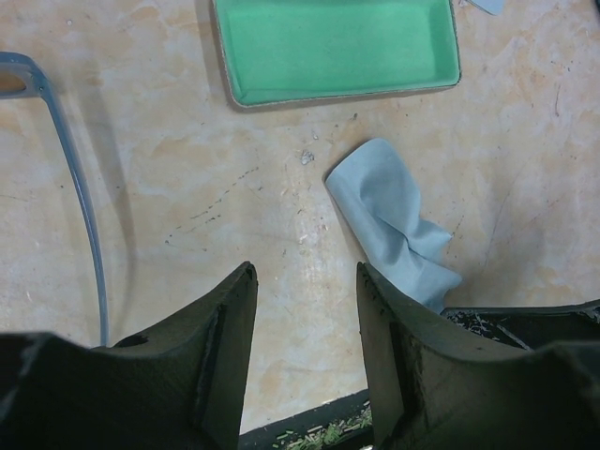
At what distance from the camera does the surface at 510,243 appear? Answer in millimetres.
~298 millimetres.

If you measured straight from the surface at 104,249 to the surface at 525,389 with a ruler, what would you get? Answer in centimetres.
~20.1 centimetres.

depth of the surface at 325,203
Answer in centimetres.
~23.7 centimetres.

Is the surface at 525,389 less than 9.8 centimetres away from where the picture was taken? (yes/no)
Yes.

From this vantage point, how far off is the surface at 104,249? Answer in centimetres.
~19.2 centimetres.

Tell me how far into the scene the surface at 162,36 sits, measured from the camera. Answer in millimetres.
~196 millimetres.

